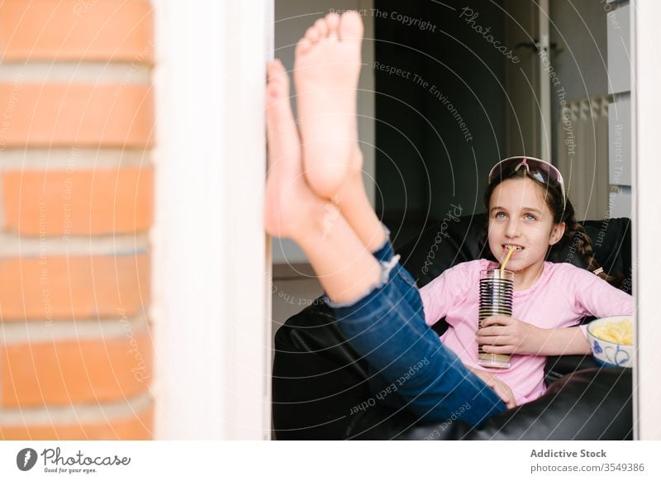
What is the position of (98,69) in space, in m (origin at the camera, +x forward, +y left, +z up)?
(0.63, 0.21, 0.16)

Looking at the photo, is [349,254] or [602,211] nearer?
[349,254]

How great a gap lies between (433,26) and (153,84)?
3.07m

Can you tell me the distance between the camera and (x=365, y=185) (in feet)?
10.5

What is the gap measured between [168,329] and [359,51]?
366 millimetres

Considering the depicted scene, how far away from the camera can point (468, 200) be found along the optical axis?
3.03 metres

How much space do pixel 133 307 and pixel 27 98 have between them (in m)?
0.22

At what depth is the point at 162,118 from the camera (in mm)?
640

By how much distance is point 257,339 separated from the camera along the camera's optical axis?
2.26 feet

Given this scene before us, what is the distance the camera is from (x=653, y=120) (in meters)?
0.75

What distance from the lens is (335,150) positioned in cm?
76

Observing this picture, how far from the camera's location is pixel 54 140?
2.08ft

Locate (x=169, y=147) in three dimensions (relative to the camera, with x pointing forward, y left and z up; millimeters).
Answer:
(643, 152, 88)

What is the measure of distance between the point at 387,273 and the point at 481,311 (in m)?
0.31

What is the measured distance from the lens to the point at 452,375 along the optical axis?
3.25ft

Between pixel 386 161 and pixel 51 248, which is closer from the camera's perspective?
pixel 51 248

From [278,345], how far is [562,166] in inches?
47.7

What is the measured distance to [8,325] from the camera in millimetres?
640

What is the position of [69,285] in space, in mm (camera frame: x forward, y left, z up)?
(636, 245, -42)

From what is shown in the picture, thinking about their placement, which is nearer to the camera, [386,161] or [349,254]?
[349,254]

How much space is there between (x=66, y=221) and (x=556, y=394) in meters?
0.68

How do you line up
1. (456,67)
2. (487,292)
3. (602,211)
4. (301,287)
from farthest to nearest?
(456,67) > (301,287) > (602,211) > (487,292)

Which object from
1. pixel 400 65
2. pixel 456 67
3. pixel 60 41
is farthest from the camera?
pixel 400 65
